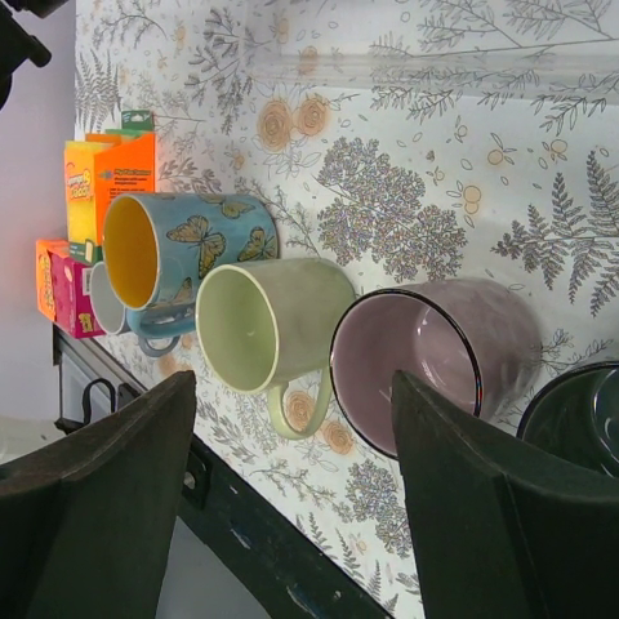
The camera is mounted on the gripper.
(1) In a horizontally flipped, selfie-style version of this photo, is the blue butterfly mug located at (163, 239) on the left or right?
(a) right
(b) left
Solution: a
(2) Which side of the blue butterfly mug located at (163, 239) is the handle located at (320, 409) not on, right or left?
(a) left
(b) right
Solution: a
